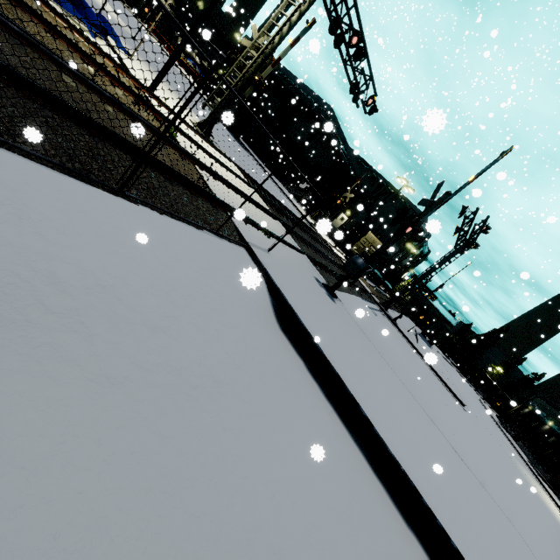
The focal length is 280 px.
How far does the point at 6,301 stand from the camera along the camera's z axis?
7.13ft

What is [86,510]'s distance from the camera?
1.75 m

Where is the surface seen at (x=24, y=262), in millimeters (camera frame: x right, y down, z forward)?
(-2140, -151, 2350)

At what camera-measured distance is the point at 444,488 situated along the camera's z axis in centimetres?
542

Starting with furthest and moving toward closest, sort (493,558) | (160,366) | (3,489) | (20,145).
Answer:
(493,558) > (20,145) > (160,366) > (3,489)

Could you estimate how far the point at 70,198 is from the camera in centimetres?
311

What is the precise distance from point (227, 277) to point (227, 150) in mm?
17300

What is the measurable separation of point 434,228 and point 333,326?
5506mm

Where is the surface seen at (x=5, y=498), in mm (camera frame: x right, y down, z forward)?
(-1497, 1192, 1528)

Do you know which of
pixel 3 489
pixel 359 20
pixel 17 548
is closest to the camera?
pixel 17 548

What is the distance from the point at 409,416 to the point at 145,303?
23.2 feet

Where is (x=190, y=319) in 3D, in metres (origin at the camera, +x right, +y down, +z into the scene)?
(-1.12, 0.50, 3.50)

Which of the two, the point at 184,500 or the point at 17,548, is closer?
the point at 17,548

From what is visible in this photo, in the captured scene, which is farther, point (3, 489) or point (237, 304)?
point (237, 304)

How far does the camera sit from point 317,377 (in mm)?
5660

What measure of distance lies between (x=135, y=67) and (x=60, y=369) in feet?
46.5

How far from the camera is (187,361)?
317 cm

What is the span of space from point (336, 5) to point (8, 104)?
46.7ft

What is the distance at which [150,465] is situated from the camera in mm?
2205

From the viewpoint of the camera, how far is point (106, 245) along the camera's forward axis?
307 cm

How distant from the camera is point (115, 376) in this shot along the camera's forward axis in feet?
8.04

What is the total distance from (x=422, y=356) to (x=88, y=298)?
2482 centimetres

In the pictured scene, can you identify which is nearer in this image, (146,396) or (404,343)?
(146,396)
